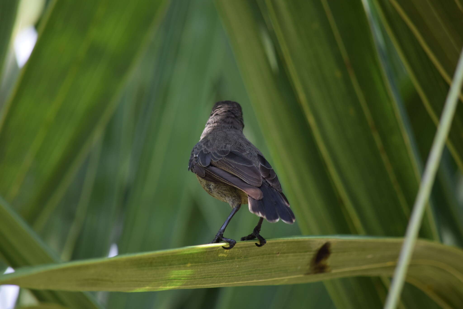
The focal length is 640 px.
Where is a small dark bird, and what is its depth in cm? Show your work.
Position in the image: (236, 172)
Edges: (210, 115), (265, 241)
Size in pixels = sqrt((265 - 210)**2 + (241 - 115)**2) = 137 px
Actual size ~ 8.2 cm
Distance = focal length * actual size / size in pixels = 640 * 8.2 / 137 = 38.3 cm
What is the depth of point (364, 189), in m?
0.39
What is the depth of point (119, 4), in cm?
40.1
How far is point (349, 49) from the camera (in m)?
0.38
